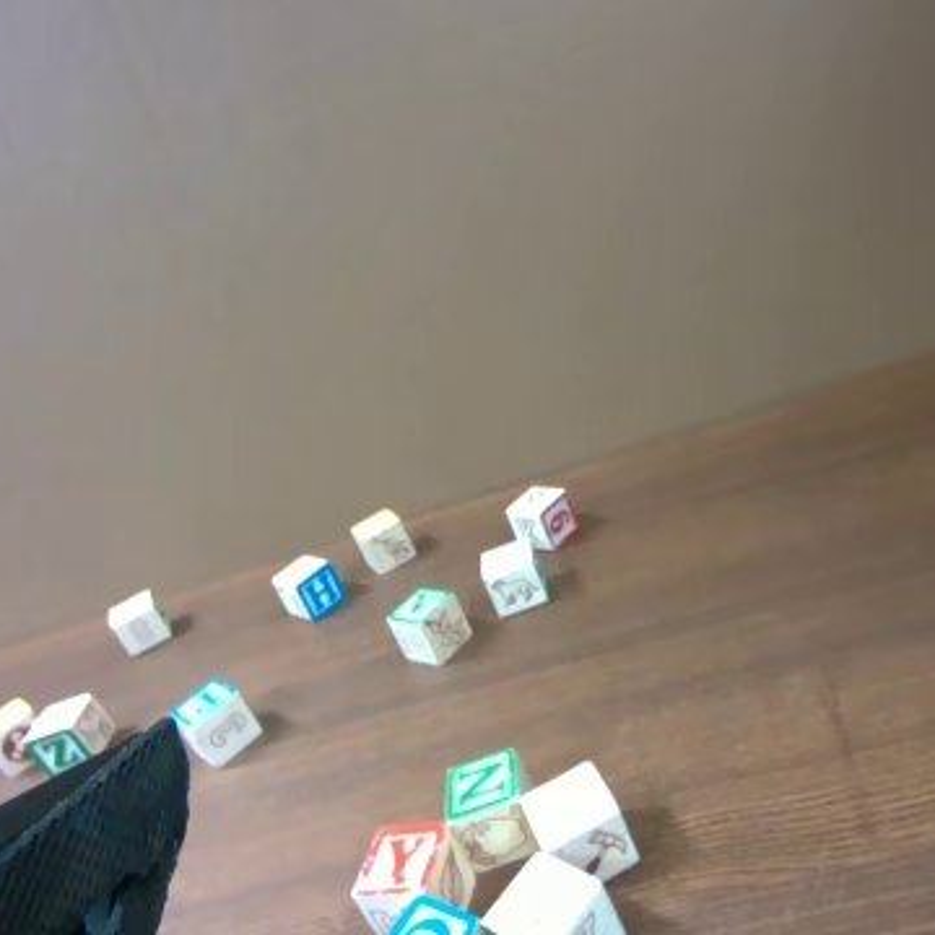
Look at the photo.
[request] Is it untrue that the blue-print cube near 219,725 is not left of the pale wooden cube near 570,809?
[reply] yes
[request] A person faces the camera. To push the pale wooden cube near 570,809 toward the blue-print cube near 219,725, which way should they slide it, their right or left?
[reply] right
